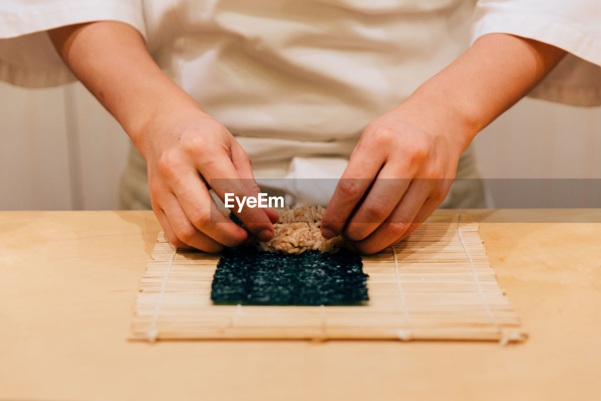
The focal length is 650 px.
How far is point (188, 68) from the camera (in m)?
0.65
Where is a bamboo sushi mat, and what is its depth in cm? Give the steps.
Location: (394, 310)
Edge pixels: (135, 307), (499, 289)
Size in the image = √((499 − 135)² + (307 − 289)²) = 364 px
Real size ≈ 24.2 cm
Distance = focal length × real size ÷ size in the image = 650 × 24.2 ÷ 364 = 43.2 cm
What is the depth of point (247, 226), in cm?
49.2
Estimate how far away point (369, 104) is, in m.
0.64
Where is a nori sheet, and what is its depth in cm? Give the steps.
Location: (289, 279)
Edge pixels: (213, 278), (366, 279)
Size in the image = √((366 − 213)² + (279 − 278)²) = 153 px
Real size ≈ 10.8 cm
Distance = focal length × real size ÷ size in the image = 650 × 10.8 ÷ 153 = 45.9 cm
